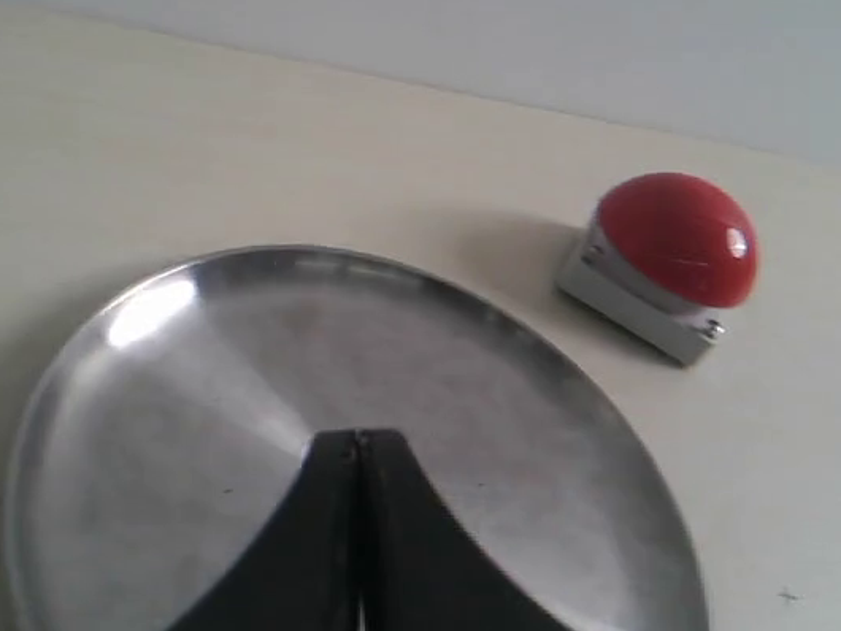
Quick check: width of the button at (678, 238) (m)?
~0.086 m
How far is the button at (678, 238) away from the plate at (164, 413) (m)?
~0.261 m
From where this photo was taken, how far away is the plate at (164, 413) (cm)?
~30.2 cm
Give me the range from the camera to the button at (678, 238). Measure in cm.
~39.0 cm
